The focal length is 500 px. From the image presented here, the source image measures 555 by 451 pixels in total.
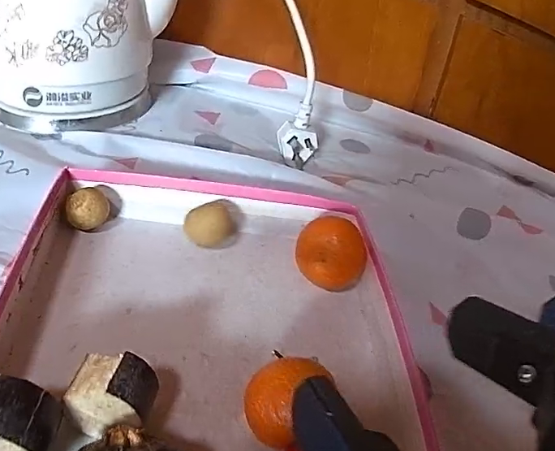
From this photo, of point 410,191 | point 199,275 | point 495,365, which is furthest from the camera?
point 410,191

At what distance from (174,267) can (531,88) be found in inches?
17.35

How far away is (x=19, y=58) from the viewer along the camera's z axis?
0.335m

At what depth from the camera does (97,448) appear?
14.8 centimetres

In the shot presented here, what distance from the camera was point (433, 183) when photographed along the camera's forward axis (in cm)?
44.5

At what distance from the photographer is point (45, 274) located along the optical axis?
23.8 cm

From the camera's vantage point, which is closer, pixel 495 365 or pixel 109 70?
pixel 495 365

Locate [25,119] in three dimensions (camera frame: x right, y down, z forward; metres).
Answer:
(-0.204, -0.090, 0.368)

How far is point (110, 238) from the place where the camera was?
27.9 centimetres

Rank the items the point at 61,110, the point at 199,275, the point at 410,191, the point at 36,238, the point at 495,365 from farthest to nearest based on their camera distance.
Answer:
the point at 410,191 → the point at 61,110 → the point at 199,275 → the point at 36,238 → the point at 495,365

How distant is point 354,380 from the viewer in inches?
9.50

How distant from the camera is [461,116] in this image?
0.519 m

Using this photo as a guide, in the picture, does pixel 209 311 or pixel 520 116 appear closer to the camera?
pixel 209 311

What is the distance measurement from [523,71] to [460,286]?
28.5 centimetres

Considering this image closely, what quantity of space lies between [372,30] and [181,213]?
308mm

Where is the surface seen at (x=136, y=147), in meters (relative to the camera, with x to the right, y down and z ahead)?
(-0.103, -0.059, 0.357)

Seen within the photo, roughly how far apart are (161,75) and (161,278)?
0.286m

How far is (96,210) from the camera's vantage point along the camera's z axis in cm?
27.1

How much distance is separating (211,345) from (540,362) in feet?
0.534

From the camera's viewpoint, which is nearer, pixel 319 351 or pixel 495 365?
pixel 495 365

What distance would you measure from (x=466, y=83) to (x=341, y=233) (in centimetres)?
32.1

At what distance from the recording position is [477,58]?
0.482 m

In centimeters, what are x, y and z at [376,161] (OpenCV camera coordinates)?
(9.3, -5.8, 45.4)
